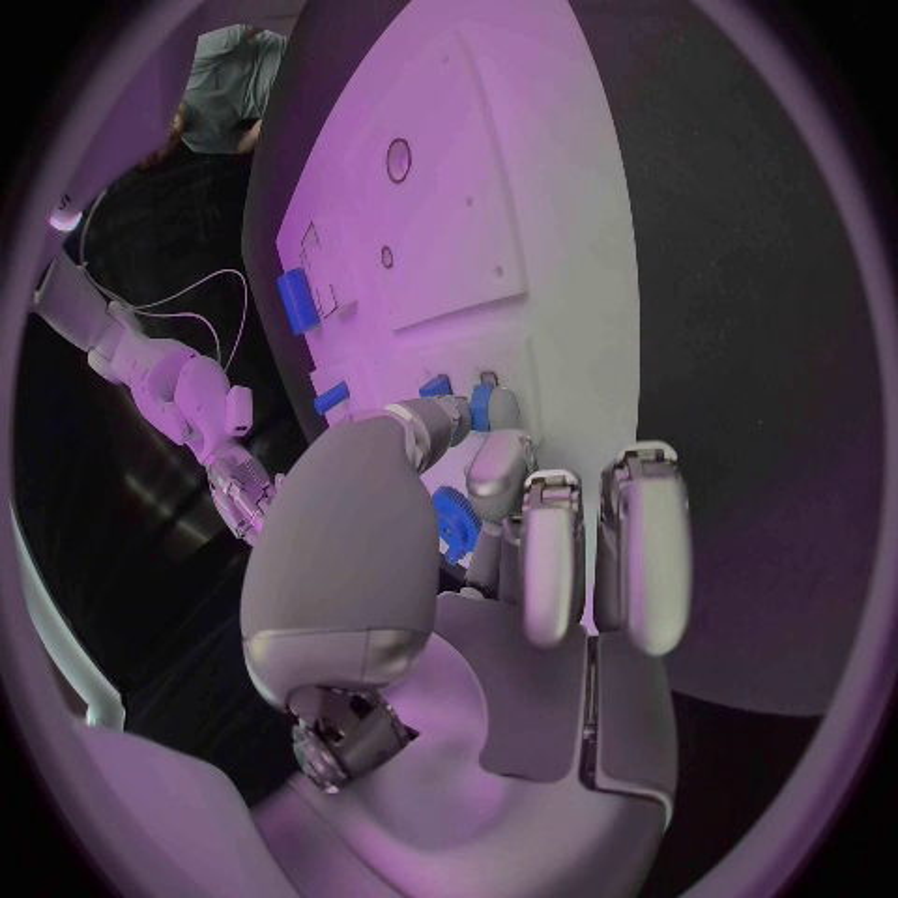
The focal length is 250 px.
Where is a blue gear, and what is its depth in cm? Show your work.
Location: (449, 522)
Endpoints: (454, 489), (464, 555)
Apparent size = √((464 - 454)² + (555 - 489)²) = 67 px
True size ≈ 6.0 cm
Distance from the camera = focal length × true size / apparent size = 250 × 6.0 / 67 = 22.4 cm
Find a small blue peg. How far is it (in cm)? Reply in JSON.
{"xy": [483, 401], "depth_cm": 12.9}
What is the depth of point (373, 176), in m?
0.13
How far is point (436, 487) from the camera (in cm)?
25.0
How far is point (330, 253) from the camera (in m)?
0.17
